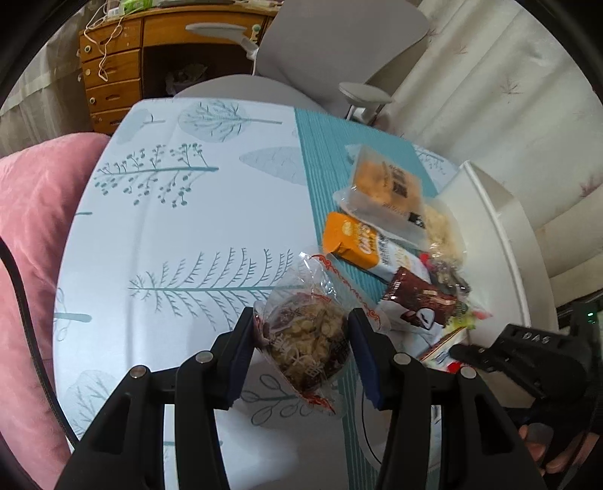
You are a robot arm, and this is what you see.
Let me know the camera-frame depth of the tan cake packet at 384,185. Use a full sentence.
The distance from the camera to the tan cake packet at 384,185 is 19.8 cm.
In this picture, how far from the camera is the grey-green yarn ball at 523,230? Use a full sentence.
I don't see the grey-green yarn ball anywhere in the frame.
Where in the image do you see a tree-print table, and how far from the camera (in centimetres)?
170,226, 16.4 cm
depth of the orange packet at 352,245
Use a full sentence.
The orange packet at 352,245 is at a depth of 17.7 cm.
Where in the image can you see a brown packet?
418,302
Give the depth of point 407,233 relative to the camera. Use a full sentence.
Along the camera's viewing axis, point 407,233 is 19.9 cm out.
